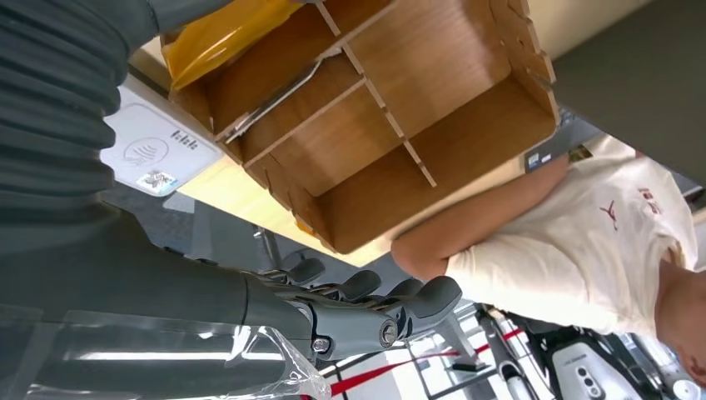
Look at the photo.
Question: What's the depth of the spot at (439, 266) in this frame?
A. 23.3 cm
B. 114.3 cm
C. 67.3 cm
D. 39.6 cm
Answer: C.

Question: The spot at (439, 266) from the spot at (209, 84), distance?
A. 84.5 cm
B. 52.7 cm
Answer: B.

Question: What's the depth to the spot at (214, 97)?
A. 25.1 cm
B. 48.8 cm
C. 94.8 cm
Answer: A.

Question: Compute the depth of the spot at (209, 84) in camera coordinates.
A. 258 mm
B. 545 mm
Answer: A.

